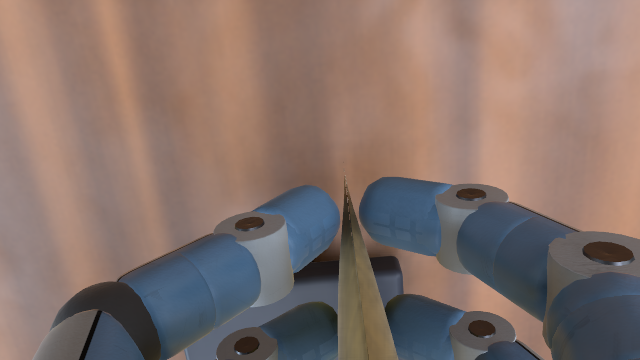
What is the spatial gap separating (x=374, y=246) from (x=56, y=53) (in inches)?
5.39

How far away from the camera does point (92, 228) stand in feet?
0.609

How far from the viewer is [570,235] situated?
3.26 inches

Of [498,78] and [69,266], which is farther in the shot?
[69,266]

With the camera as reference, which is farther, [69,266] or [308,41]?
[69,266]

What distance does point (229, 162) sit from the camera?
0.577 feet

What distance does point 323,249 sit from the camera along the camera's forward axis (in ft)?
0.390

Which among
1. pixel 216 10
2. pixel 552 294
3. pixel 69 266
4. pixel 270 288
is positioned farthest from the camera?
pixel 69 266

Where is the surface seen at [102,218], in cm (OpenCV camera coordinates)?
(-8.6, 1.5, 18.4)

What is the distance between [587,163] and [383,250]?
0.083m

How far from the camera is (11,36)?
0.162 meters

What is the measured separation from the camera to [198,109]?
0.169 meters

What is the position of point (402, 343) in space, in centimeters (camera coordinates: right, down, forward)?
(2.2, 4.4, 12.6)

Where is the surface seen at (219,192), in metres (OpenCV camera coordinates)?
(-0.039, 0.005, 0.180)

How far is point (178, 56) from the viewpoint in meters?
0.163

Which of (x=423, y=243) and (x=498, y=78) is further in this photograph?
(x=498, y=78)

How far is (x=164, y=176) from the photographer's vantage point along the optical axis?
0.178 metres

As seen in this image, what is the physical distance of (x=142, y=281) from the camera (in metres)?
0.084

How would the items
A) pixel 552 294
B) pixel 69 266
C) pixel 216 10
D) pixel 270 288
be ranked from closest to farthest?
pixel 552 294
pixel 270 288
pixel 216 10
pixel 69 266

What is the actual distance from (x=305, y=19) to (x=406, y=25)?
0.113 feet

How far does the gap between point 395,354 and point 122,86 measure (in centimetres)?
13.2

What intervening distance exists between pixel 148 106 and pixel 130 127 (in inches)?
0.43

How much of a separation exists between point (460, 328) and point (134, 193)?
12.8cm
